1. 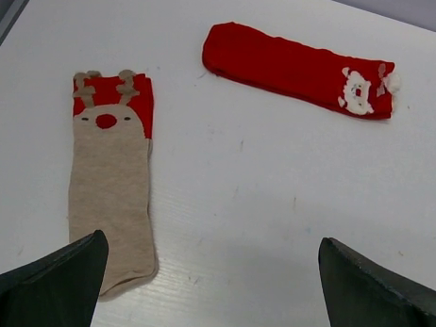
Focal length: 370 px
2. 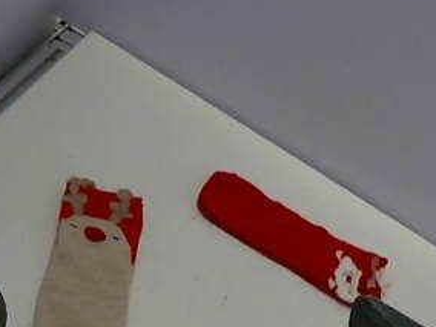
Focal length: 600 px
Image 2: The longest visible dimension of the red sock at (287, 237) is 23.6 cm.
